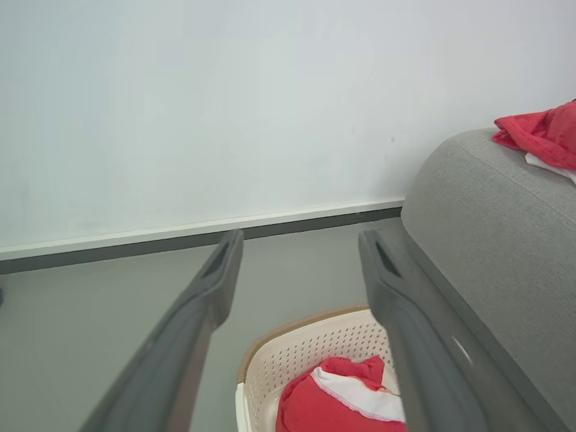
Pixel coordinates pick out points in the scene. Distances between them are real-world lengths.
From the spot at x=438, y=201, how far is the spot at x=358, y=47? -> 0.328 m
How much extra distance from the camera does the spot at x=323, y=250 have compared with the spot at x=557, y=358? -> 0.373 m
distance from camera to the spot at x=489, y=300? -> 0.460 m
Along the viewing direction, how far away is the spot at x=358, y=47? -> 0.542 m
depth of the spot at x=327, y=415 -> 0.396 m
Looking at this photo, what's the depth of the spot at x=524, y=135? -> 0.451 m
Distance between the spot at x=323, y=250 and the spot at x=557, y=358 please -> 0.479 m
